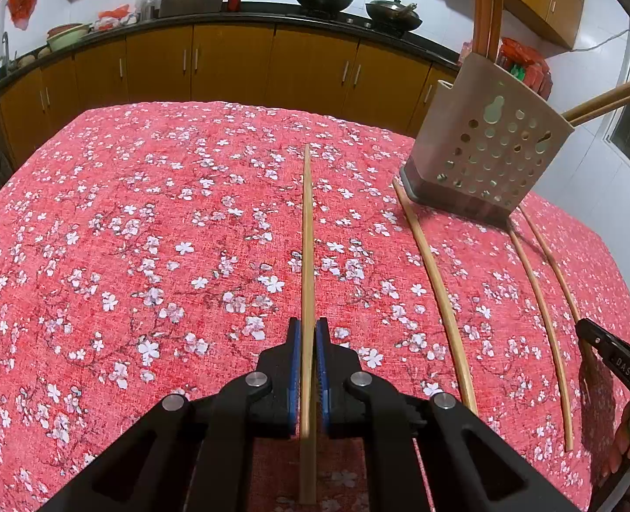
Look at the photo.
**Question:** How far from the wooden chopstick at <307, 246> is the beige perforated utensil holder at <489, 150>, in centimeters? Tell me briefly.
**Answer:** 17.3 centimetres

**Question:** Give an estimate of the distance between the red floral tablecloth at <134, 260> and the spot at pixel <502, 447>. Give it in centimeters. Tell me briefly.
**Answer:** Close to 18.3 centimetres.

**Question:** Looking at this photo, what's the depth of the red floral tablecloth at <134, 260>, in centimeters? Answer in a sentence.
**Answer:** The camera is 13.2 centimetres from the red floral tablecloth at <134, 260>.

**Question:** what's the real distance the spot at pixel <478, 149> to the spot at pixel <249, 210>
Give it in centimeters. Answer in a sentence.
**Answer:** That's roughly 18.8 centimetres.

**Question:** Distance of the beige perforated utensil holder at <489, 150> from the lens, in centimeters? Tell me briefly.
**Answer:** Roughly 17.9 centimetres.

